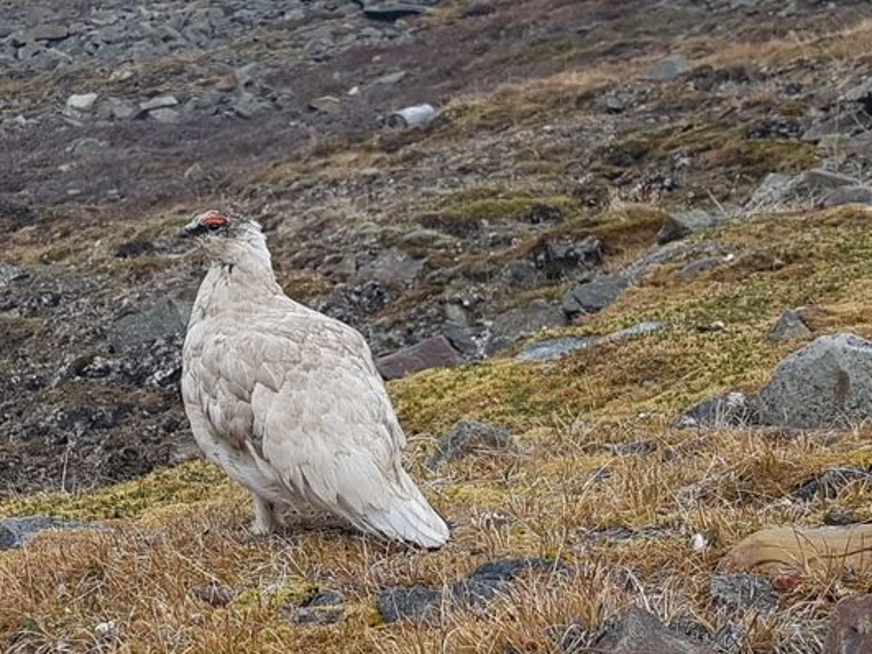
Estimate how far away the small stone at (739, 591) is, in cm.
416.8
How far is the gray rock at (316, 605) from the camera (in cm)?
482.8
